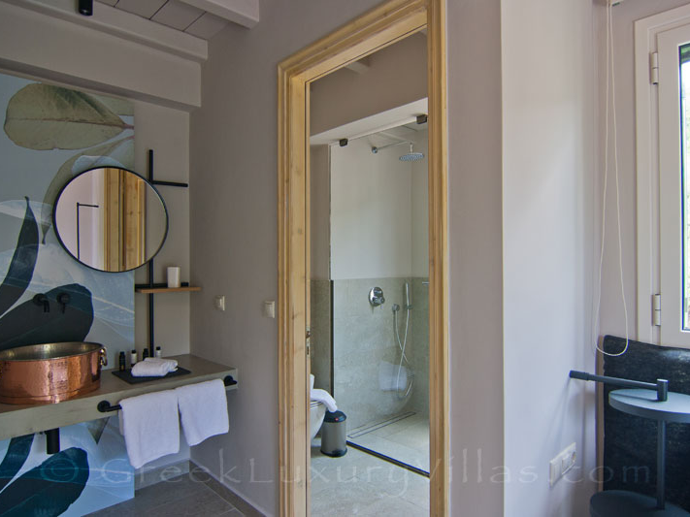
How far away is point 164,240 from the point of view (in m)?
2.71

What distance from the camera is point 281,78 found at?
82.2 inches

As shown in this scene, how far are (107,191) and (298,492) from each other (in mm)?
1888

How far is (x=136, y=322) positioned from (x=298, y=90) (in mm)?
1678

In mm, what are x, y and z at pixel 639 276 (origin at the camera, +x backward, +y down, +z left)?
(-1792, 75, -1206)

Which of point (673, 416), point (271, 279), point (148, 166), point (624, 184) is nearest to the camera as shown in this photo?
point (673, 416)

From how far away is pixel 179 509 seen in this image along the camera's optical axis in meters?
2.34

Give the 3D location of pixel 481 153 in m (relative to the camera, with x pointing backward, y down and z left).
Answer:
(-1.37, -0.33, -0.43)

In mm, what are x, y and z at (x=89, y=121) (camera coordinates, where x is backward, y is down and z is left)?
(-2405, -754, 1406)

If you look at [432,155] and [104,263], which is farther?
[104,263]

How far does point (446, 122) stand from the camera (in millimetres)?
1450

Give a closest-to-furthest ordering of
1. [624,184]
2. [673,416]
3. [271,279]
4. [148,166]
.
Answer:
1. [673,416]
2. [624,184]
3. [271,279]
4. [148,166]

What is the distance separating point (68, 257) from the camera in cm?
233

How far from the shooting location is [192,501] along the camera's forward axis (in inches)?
95.2

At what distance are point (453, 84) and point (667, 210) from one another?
1.04 meters

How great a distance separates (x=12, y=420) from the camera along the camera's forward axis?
1731 mm

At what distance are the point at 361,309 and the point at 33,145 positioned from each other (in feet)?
7.64

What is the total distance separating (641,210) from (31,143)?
2872 mm

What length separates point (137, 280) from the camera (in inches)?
104

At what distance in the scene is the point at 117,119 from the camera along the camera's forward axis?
8.18 ft

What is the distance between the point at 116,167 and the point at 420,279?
2.31 m

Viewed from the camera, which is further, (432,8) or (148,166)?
(148,166)

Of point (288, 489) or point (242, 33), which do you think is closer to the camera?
point (288, 489)
